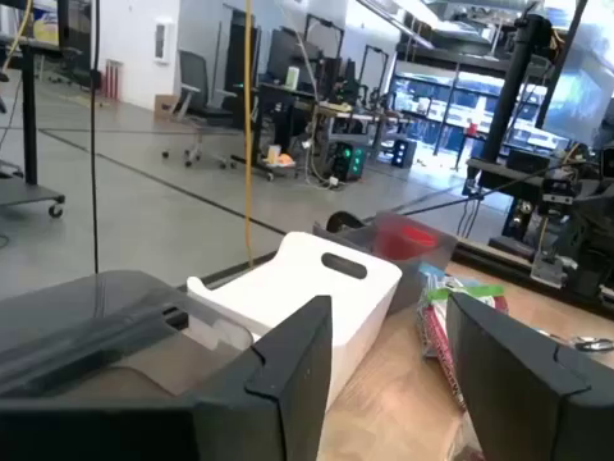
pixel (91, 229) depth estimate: 105.2 inches.
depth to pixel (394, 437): 12.7 inches.
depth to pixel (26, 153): 111.6 inches.
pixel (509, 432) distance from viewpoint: 2.8 inches.
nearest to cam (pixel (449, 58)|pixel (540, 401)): Pixel (540, 401).
